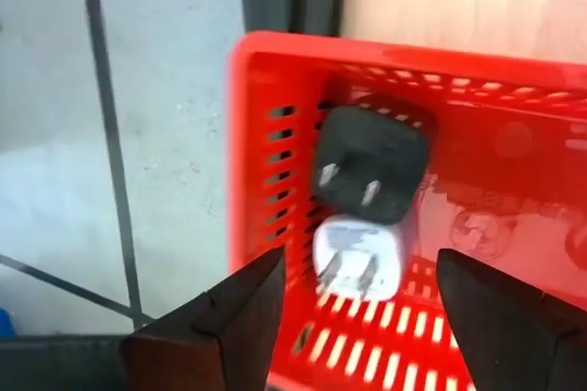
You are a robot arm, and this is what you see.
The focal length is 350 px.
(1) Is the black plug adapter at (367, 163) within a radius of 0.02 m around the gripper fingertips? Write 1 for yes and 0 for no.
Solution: 0
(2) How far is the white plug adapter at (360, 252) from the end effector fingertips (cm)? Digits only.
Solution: 0.3
